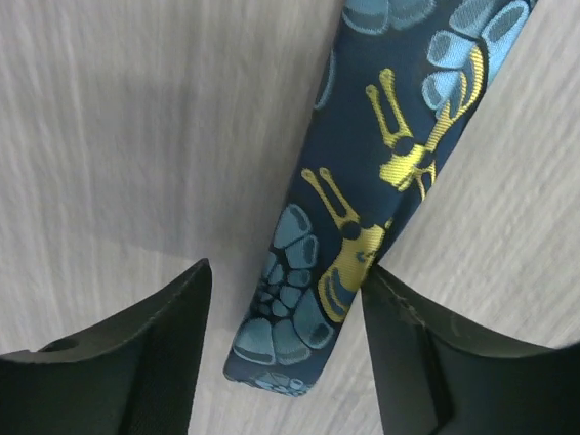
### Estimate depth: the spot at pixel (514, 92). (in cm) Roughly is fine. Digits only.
11

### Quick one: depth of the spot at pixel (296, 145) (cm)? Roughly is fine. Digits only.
12

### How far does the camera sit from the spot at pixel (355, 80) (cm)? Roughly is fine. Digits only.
10

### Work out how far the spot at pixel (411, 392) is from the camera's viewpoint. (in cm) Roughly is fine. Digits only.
9

